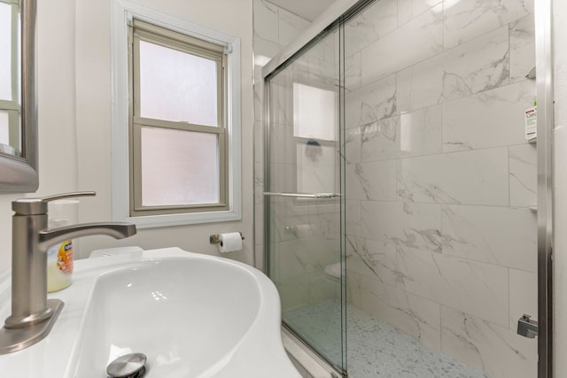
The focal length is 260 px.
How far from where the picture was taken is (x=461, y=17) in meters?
1.31

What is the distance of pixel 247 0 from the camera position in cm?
149

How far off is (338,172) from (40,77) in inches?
46.1

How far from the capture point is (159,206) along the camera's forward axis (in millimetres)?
1275

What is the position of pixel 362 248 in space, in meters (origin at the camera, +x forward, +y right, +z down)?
(1.82, 0.55, 0.41)

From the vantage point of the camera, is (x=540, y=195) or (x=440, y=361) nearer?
(x=540, y=195)

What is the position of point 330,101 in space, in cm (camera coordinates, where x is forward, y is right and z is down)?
(118, 21, -39)

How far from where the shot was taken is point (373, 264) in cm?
176

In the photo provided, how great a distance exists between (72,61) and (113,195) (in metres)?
0.54

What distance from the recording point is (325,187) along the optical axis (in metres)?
1.20

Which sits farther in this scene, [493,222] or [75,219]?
[493,222]

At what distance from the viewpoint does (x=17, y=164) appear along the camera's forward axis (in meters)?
0.58

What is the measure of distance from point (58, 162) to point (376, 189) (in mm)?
1633

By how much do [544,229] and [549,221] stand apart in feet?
0.07

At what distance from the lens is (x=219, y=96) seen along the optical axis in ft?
4.84

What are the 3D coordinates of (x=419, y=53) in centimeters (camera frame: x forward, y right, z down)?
(150, 77, -77)

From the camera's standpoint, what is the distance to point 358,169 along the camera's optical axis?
184cm

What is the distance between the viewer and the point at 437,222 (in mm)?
1432

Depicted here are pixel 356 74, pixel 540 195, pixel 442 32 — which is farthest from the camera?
pixel 356 74

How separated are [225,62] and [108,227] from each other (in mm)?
1276

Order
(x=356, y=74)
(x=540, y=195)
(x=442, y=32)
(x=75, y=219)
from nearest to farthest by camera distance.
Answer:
(x=540, y=195) → (x=75, y=219) → (x=442, y=32) → (x=356, y=74)

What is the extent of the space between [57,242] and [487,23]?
1.75 m
